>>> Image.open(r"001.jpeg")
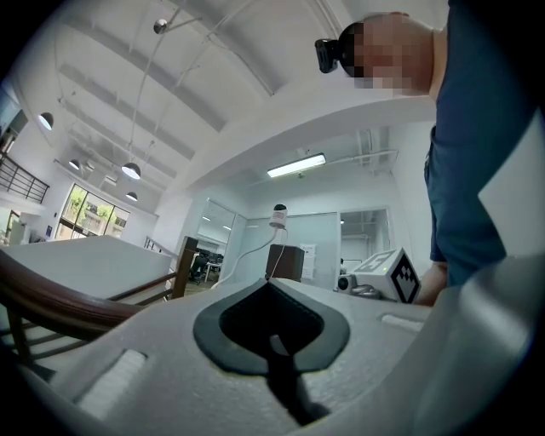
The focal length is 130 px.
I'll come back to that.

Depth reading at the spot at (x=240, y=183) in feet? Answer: 11.9
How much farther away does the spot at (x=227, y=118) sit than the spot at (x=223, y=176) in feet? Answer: 2.0
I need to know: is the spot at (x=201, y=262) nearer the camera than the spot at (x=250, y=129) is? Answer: no
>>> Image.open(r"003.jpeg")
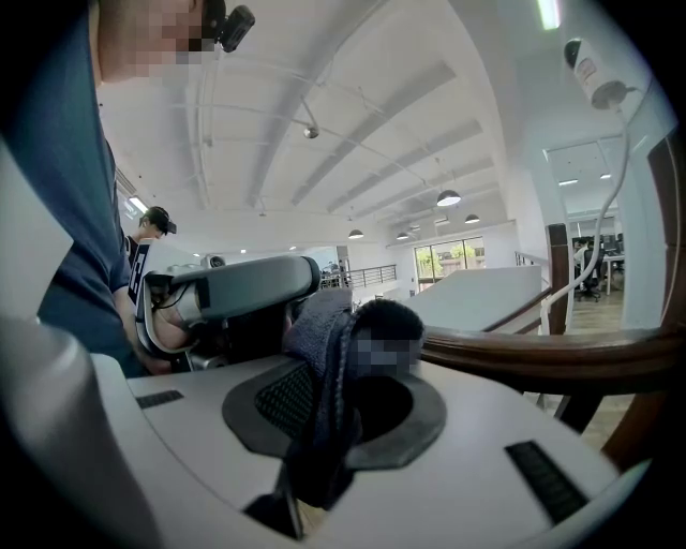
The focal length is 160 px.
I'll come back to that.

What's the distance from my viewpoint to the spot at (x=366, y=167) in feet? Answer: 11.8
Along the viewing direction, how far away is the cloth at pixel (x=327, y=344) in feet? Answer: 0.3
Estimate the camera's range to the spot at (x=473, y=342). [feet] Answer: 0.7
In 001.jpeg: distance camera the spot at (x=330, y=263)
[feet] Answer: 7.0
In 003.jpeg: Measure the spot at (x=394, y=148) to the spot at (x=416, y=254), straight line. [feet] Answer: 15.1
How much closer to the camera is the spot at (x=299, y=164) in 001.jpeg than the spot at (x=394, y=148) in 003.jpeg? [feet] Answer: 2.2
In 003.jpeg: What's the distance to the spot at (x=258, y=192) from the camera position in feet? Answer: 12.0
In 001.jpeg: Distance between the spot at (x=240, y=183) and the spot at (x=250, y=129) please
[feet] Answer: 7.7
